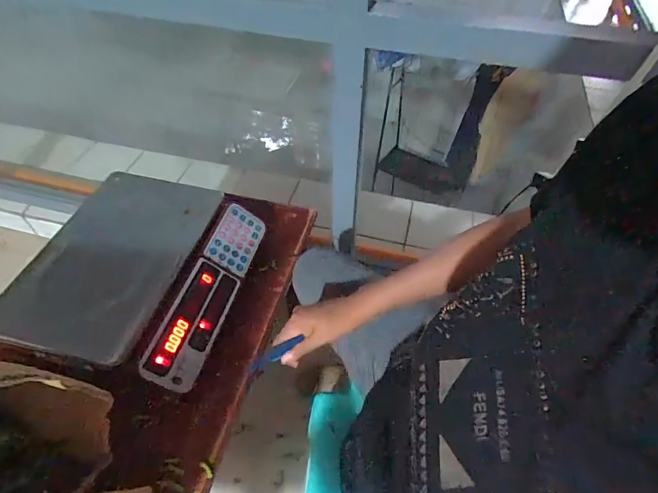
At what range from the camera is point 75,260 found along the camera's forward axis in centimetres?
63.4

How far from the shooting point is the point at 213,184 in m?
1.452

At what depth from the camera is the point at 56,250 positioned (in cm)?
63.5

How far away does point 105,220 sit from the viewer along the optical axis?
2.230ft

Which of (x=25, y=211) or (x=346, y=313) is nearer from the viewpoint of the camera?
(x=346, y=313)

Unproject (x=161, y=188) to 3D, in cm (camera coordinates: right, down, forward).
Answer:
(-31.1, -10.8, 73.0)

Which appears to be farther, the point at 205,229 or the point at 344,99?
the point at 344,99

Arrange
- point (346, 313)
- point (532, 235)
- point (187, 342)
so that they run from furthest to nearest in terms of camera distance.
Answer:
point (187, 342) → point (346, 313) → point (532, 235)

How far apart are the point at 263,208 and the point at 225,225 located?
0.435 ft

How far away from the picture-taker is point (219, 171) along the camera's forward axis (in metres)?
1.412

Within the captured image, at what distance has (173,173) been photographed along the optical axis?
4.735ft

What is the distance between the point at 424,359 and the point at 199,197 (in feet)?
1.836

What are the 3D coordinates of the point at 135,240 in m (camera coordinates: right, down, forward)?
(-0.330, -0.010, 0.675)

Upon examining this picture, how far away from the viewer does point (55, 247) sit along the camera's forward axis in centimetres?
63.7

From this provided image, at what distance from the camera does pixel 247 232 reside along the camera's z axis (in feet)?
2.415

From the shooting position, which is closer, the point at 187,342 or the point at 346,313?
the point at 346,313

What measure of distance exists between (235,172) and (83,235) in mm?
769

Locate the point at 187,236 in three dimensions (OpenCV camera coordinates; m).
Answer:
(-0.251, -0.019, 0.700)

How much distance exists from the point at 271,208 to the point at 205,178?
694 millimetres

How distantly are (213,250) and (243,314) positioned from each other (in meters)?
0.122

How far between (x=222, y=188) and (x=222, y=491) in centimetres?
96.1

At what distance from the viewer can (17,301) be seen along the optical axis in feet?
1.884

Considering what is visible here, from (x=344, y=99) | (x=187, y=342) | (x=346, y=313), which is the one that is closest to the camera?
(x=346, y=313)
